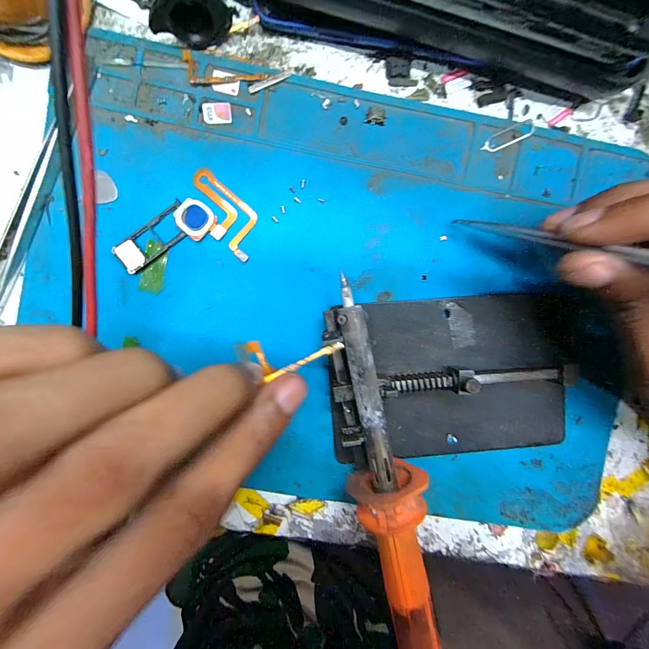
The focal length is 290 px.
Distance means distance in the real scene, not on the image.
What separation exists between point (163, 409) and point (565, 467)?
19.4 cm

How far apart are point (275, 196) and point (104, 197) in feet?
0.254

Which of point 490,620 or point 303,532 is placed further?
point 490,620

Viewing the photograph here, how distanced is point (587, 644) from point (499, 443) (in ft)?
2.463

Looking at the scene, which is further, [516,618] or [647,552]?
[516,618]

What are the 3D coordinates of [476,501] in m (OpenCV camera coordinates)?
(0.079, 0.092, 0.153)

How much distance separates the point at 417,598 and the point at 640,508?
0.448ft

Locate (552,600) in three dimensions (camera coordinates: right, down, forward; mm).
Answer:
(459, 557, 595)

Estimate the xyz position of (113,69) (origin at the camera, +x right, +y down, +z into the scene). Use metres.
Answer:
(-0.095, -0.115, 0.133)

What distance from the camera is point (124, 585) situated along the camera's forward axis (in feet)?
0.203

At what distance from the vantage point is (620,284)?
93mm

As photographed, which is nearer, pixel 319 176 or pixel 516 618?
pixel 319 176

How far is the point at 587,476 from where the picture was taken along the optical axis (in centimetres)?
15.5

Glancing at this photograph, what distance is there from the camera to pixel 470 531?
0.510 feet

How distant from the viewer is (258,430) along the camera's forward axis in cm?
8.1

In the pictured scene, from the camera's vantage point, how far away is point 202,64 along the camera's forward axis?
13.4 centimetres

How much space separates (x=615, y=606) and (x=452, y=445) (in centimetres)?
73.6

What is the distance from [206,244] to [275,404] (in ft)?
0.299

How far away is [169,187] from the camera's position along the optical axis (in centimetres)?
13.7

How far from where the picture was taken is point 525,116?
14.5cm

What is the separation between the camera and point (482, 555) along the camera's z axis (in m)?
0.156
